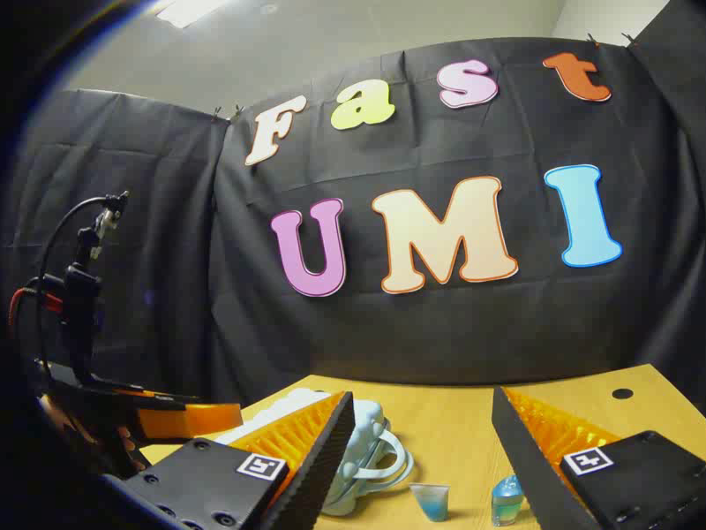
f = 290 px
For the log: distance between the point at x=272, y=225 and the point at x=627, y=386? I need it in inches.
Approx. 48 in

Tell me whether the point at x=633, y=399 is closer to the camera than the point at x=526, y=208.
Yep

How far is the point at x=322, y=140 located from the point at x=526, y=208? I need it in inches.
Approx. 28 in

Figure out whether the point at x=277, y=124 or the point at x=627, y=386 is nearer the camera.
The point at x=627, y=386

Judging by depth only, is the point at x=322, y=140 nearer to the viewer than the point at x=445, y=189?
Nope

